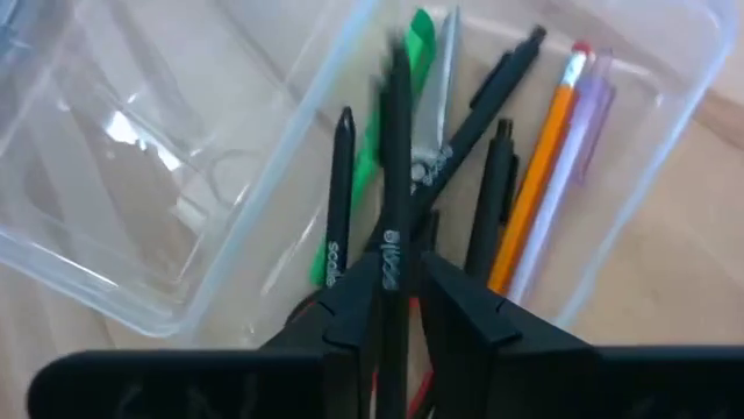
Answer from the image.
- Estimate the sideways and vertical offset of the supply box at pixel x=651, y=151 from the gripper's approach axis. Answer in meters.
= right: 0.097, up: 0.026
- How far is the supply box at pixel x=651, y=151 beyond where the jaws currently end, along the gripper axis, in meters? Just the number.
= 0.046
